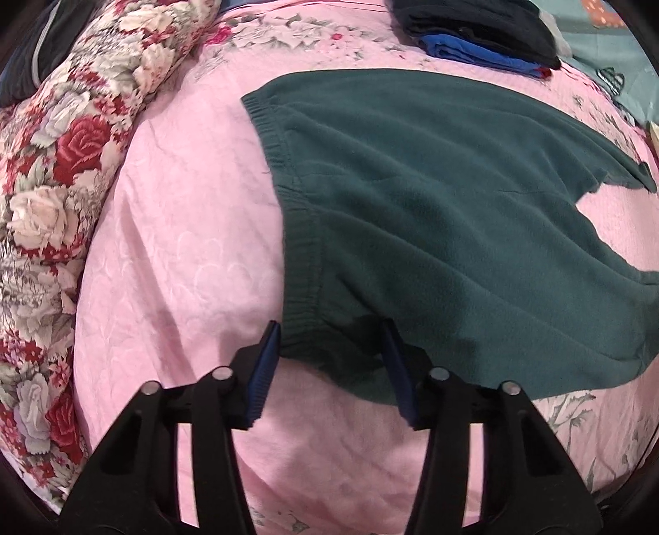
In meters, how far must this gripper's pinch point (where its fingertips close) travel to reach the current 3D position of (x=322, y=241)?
0.045

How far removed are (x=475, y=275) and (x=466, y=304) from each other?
0.017m

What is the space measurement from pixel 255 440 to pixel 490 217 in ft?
0.612

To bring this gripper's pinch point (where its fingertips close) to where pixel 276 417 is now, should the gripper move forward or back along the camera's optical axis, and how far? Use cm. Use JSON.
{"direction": "back", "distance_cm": 2.2}

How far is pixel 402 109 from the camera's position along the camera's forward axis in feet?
0.537

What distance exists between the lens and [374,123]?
158mm

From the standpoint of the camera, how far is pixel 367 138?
0.155 meters

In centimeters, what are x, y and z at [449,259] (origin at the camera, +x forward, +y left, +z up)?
(12.3, -6.5, 0.1)

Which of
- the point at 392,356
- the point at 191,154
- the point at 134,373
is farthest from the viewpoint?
the point at 191,154

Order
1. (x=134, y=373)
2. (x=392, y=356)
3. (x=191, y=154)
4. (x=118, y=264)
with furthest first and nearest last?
(x=191, y=154), (x=118, y=264), (x=134, y=373), (x=392, y=356)

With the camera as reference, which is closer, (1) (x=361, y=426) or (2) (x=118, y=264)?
(1) (x=361, y=426)

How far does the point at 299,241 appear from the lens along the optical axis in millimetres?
133

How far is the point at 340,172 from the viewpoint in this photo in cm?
14.5

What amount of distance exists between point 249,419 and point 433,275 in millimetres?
105

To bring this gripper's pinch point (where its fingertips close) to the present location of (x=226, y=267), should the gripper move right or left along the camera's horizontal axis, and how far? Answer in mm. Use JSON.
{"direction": "left", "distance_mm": 59}

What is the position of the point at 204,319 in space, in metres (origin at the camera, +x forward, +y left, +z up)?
(0.130, 0.071, -0.033)

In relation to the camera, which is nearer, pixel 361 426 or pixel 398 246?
pixel 361 426

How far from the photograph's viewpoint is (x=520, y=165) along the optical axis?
0.444 feet

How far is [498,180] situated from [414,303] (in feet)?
0.352

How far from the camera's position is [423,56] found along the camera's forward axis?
0.206 metres

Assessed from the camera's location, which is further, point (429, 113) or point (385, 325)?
point (429, 113)

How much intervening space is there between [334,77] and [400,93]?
6.2 cm

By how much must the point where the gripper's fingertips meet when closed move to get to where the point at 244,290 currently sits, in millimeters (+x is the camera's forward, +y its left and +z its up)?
(4, 46, 19)

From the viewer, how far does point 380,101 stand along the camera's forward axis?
16.8cm

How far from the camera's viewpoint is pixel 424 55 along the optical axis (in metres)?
0.207

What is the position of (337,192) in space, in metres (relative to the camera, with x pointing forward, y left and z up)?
(0.141, -0.006, 0.040)

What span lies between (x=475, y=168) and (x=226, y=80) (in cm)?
25.4
